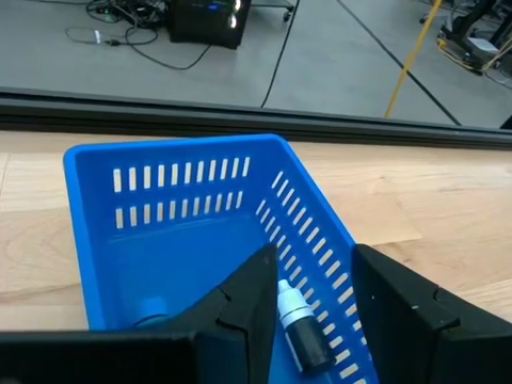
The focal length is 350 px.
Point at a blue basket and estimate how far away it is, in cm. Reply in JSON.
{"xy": [182, 203], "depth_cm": 20.1}
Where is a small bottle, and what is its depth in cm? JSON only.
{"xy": [313, 353], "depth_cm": 16.4}
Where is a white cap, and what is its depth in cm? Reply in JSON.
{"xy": [293, 307], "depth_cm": 17.7}
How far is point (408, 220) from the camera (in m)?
0.283
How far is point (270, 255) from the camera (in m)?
0.095
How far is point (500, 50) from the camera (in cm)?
352.1
